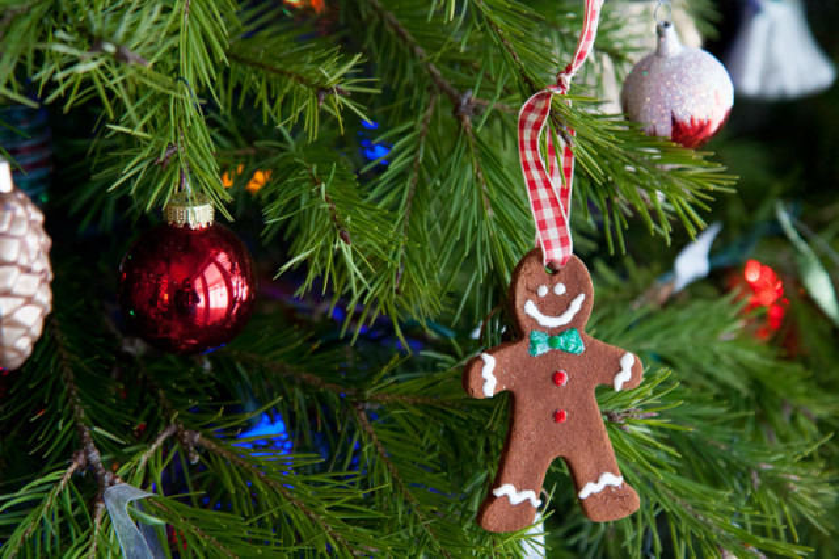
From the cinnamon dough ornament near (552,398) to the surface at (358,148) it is 17.1 cm.
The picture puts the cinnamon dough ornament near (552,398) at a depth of 41.1 cm.
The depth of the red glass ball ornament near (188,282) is 39.8 cm.
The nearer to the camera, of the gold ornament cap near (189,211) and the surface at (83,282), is the gold ornament cap near (189,211).
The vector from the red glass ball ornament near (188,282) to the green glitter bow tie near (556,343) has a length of 14.1 cm.
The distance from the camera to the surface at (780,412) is 57.5 cm.
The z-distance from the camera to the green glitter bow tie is 41.3 cm.
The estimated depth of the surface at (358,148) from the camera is 51.7 cm.
